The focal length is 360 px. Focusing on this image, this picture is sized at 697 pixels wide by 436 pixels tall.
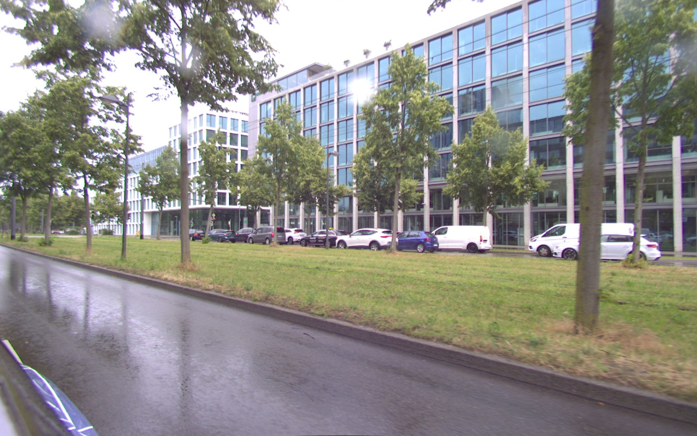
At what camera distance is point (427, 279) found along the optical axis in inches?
381

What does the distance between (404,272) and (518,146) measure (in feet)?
66.1

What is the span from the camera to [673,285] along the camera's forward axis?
875cm

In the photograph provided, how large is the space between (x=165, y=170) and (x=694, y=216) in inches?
1895

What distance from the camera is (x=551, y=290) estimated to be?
25.6 ft

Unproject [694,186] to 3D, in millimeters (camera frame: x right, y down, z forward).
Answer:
(28861, -2448, 29774)

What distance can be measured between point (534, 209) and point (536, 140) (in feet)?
22.6

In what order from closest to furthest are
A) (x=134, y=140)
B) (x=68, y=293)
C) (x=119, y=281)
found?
(x=68, y=293) < (x=119, y=281) < (x=134, y=140)

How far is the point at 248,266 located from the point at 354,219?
3809cm

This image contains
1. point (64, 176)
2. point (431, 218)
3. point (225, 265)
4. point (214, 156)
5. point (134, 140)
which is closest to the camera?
point (225, 265)

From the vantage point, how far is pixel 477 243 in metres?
24.4

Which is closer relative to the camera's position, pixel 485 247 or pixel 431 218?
pixel 485 247

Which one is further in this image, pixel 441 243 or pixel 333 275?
pixel 441 243

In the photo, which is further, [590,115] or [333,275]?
[333,275]

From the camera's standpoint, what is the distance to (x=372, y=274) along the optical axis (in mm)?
10808

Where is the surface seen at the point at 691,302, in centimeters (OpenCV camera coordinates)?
(639, 153, 665)

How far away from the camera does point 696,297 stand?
692 cm

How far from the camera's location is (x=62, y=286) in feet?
31.5

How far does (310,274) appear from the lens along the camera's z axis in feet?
36.3

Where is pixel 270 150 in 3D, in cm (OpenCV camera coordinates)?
(-470, -415, 2353)

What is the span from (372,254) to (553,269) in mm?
9723

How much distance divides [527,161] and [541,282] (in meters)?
19.9

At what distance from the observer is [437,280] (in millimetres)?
9667
